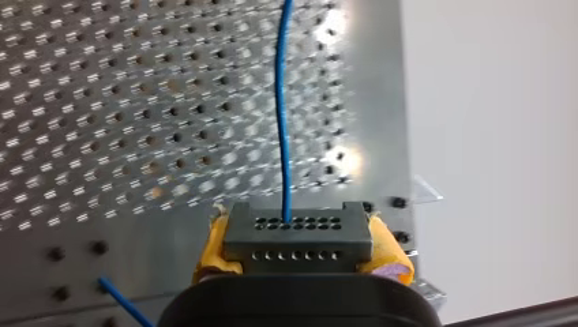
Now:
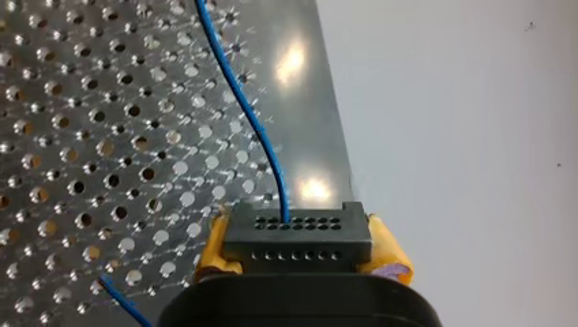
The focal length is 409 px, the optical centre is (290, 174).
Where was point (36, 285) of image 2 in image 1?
[161, 180]
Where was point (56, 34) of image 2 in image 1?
out of view
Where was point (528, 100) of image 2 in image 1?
[563, 71]
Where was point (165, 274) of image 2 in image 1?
[254, 183]
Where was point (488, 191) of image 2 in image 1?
[518, 147]
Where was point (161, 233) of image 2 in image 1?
[253, 152]
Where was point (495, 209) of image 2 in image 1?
[522, 162]
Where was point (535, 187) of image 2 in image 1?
[559, 147]
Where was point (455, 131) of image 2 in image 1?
[497, 93]
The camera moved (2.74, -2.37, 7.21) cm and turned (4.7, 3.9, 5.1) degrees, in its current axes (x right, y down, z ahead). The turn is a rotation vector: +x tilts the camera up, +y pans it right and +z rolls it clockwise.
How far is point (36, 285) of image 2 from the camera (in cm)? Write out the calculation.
In image 1: (161, 180)
Lens distortion: small
With the camera's turn undone = (161, 180) rotated by (-4.7, -3.9, -5.1) degrees = (131, 227)
Shift in x = 131 - 36 = 95 px
Pixels from centre = 131 - 290 = -159 px
Depth = (focal length * move right - pixels from centre * move ahead) / shift = (409 * 2.74 - (-159) * 7.21) / 95 = (1120.66 - (-1146.39)) / 95 = 2267.05 / 95 = 23.9 cm
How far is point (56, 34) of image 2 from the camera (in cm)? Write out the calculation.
In image 1: out of view, so can't triangulate
Depth by eye ~ 24.2 cm
